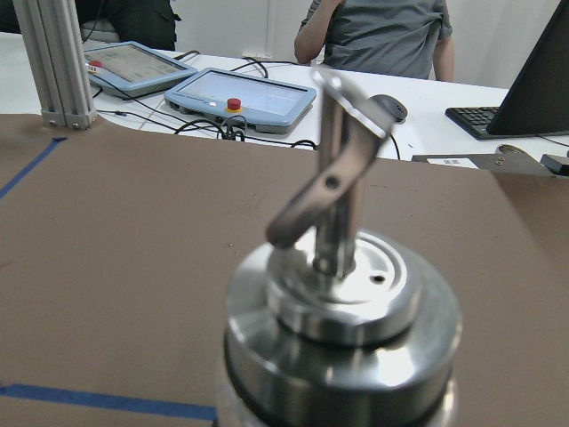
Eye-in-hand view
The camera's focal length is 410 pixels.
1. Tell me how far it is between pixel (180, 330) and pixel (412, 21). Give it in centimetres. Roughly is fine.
152 centimeters
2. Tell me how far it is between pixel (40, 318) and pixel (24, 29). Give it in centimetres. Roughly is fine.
37 centimeters
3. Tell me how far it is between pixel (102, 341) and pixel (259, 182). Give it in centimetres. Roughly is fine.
27 centimeters
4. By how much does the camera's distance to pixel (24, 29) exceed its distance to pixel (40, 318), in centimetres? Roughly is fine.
16 centimeters
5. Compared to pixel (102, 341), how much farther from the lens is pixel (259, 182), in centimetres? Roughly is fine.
20 centimeters
